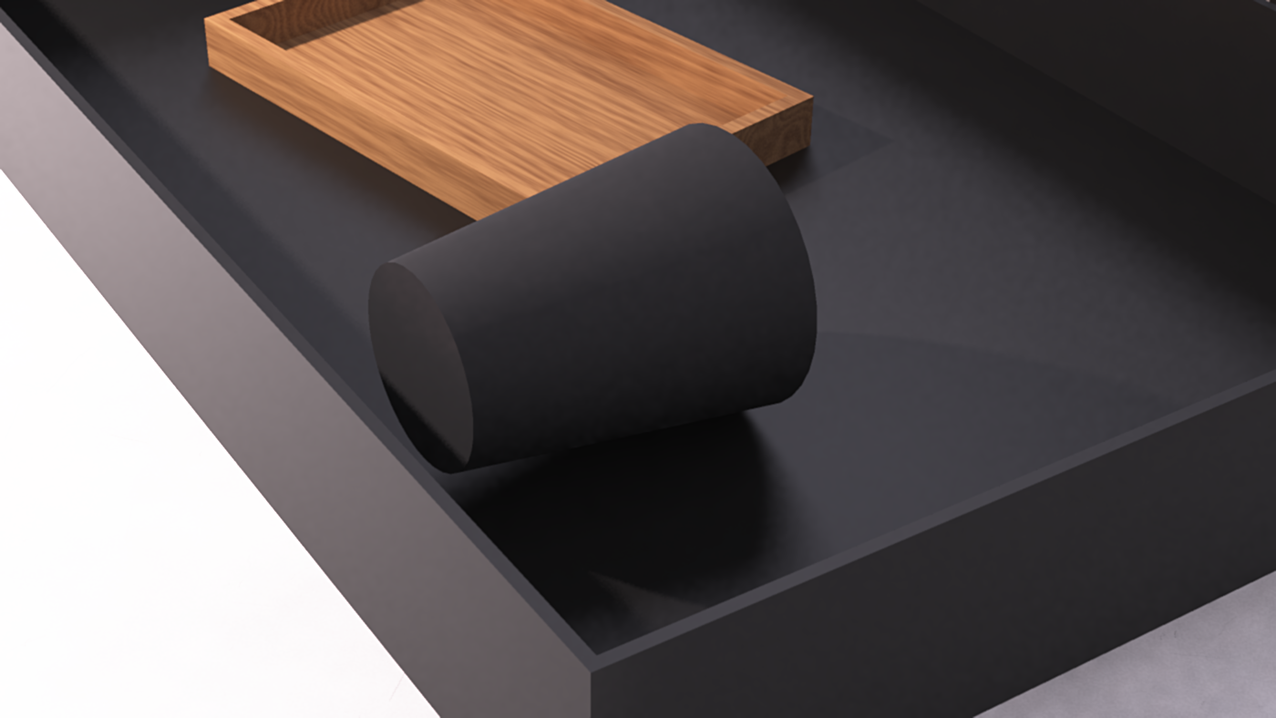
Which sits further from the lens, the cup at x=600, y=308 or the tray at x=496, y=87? The tray.
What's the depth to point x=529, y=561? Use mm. Estimated at 609 mm.
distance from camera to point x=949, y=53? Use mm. It's roughly 893 mm from the lens.
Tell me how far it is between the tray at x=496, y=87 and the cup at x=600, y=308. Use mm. Looks like 278 mm.
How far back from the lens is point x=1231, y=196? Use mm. It's roughly 795 mm from the lens.
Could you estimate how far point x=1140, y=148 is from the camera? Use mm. Looks like 825 mm.
